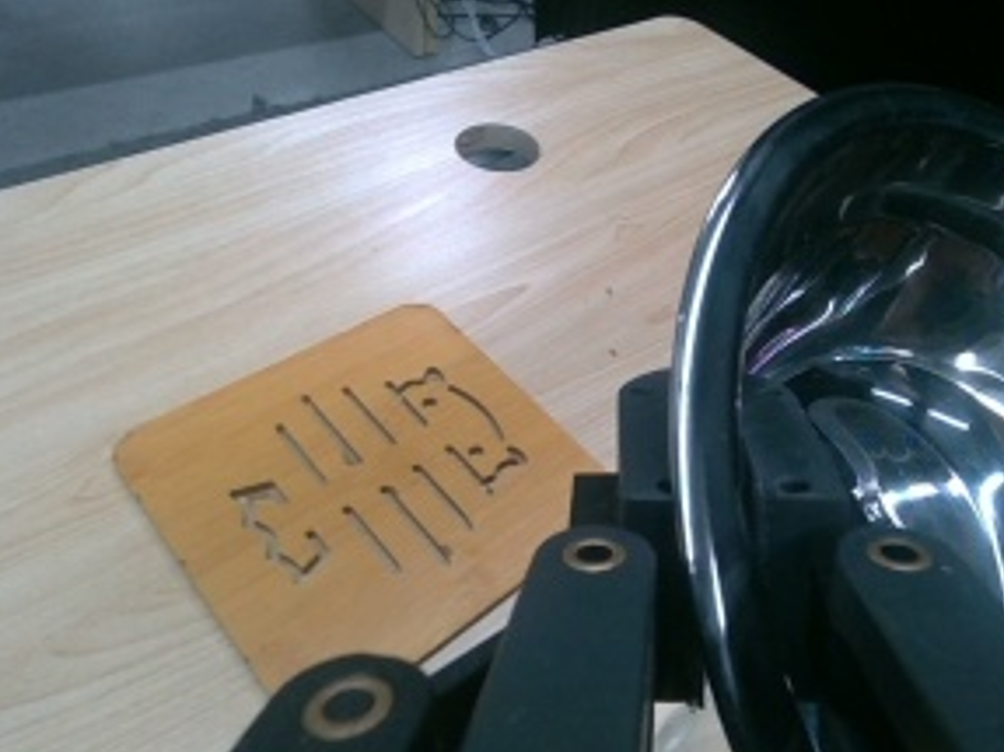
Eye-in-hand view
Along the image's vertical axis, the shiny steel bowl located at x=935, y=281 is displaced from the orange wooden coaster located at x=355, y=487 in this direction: up.
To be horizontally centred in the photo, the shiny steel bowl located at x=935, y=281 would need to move left.
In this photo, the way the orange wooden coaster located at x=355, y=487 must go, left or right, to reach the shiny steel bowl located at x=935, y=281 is right.
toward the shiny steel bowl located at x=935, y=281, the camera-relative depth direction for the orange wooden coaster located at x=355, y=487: closer
